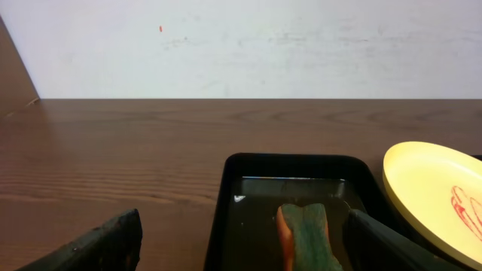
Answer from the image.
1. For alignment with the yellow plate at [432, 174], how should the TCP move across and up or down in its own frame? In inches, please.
9.9 in to the right; 4.5 in down
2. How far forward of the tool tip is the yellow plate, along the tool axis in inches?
Roughly 7.7 in
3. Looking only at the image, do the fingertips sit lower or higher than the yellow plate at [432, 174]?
Lower
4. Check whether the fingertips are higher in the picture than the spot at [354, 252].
Yes
